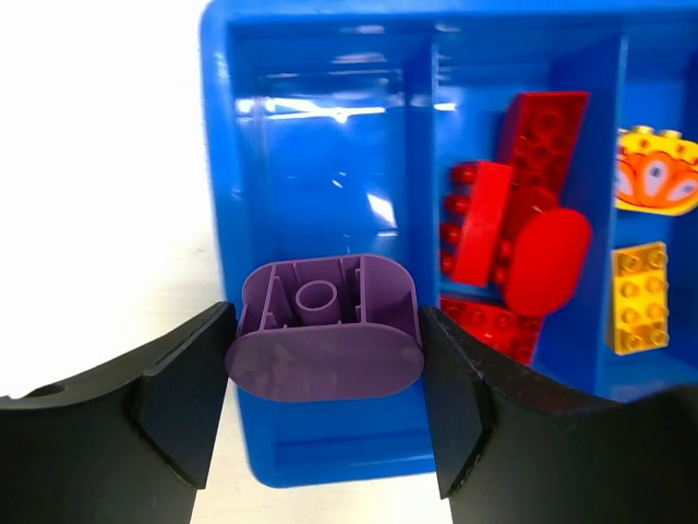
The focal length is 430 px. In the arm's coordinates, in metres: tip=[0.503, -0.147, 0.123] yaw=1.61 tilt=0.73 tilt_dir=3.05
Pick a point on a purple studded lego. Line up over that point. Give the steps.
Purple studded lego: pixel (328, 332)
Going straight down, the gripper lands at: (325, 314)
Error right in the image ≈ -0.001 m
Error up in the image ≈ 0.003 m
Image right, in the arm's axes = (cos(yaw), sin(yaw)) = (cos(1.61), sin(1.61)) = (-0.039, 0.999)
Image up, in the arm's axes = (-sin(yaw), cos(yaw)) = (-0.999, -0.039)
Move = error right * image right + error up * image up = -0.001 * (-0.039, 0.999) + 0.003 * (-0.999, -0.039) = (-0.003, -0.001) m
New position = tip + move = (0.503, -0.147) + (-0.003, -0.001) = (0.500, -0.148) m
Length of the move = sqrt((-0.003)^2 + (-0.001)^2) = 0.003 m
Lined up already (within 0.02 m)? 0.003 < 0.02, so yes
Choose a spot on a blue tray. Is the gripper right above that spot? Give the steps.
Blue tray: pixel (345, 106)
Going straight down, the gripper lands at: (325, 314)
Error right in the image ≈ 0.018 m
Error up in the image ≈ 0.088 m
Image right, in the arm's axes = (cos(yaw), sin(yaw)) = (cos(1.61), sin(1.61)) = (-0.039, 0.999)
Image up, in the arm's axes = (-sin(yaw), cos(yaw)) = (-0.999, -0.039)
Move = error right * image right + error up * image up = 0.018 * (-0.039, 0.999) + 0.088 * (-0.999, -0.039) = (-0.089, 0.015) m
New position = tip + move = (0.503, -0.147) + (-0.089, 0.015) = (0.414, -0.132) m
Length of the move = sqrt((-0.089)^2 + 0.015^2) = 0.090 m
Lined up (within 0.02 m)? 0.090 >= 0.02, so no
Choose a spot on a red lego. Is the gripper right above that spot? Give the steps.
Red lego: pixel (476, 213)
Going straight down, the gripper lands at: (325, 314)
Error right in the image ≈ 0.081 m
Error up in the image ≈ 0.031 m
Image right, in the arm's axes = (cos(yaw), sin(yaw)) = (cos(1.61), sin(1.61)) = (-0.039, 0.999)
Image up, in the arm's axes = (-sin(yaw), cos(yaw)) = (-0.999, -0.039)
Move = error right * image right + error up * image up = 0.081 * (-0.039, 0.999) + 0.031 * (-0.999, -0.039) = (-0.034, 0.080) m
New position = tip + move = (0.503, -0.147) + (-0.034, 0.080) = (0.469, -0.067) m
Length of the move = sqrt((-0.034)^2 + 0.080^2) = 0.087 m
Lined up (within 0.02 m)? 0.087 >= 0.02, so no
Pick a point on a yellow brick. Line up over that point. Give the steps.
Yellow brick: pixel (638, 328)
Going straight down, the gripper lands at: (325, 314)
Error right in the image ≈ 0.191 m
Error up in the image ≈ -0.037 m
Image right, in the arm's axes = (cos(yaw), sin(yaw)) = (cos(1.61), sin(1.61)) = (-0.039, 0.999)
Image up, in the arm's axes = (-sin(yaw), cos(yaw)) = (-0.999, -0.039)
Move = error right * image right + error up * image up = 0.191 * (-0.039, 0.999) + (-0.037) * (-0.999, -0.039) = (0.030, 0.192) m
New position = tip + move = (0.503, -0.147) + (0.030, 0.192) = (0.533, 0.045) m
Length of the move = sqrt(0.030^2 + 0.192^2) = 0.194 m
Lined up already (within 0.02 m)? 0.194 >= 0.02, so no
